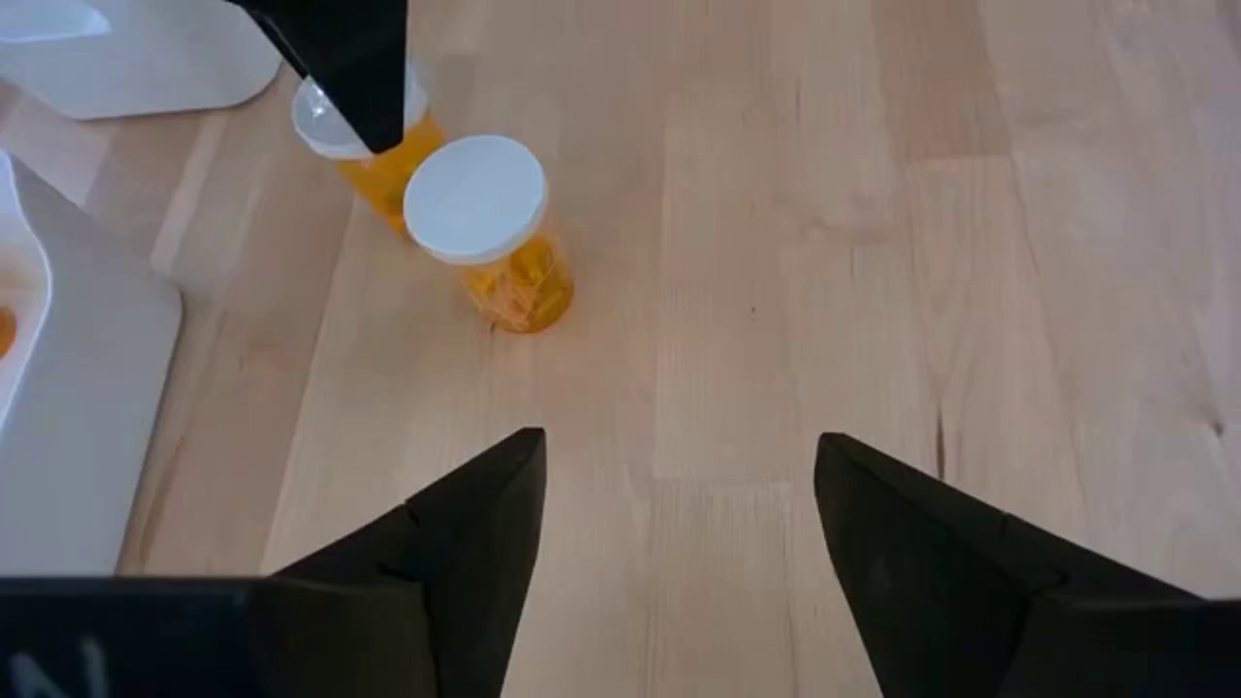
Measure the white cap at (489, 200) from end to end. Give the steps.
Real size ~ 4.5 cm
Opposite edges: (406, 200), (545, 200)
Size in the image = 545 - 406 = 139 px
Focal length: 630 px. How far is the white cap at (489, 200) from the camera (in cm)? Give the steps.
Distance from the camera = focal length * real size / size in the image = 630 * 4.5 / 139 = 20.4 cm
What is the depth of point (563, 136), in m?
0.28
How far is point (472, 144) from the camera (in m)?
0.20
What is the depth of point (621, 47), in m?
0.30
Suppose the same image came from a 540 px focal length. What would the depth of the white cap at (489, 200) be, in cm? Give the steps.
Distance from the camera = focal length * real size / size in the image = 540 * 4.5 / 139 = 17.5 cm
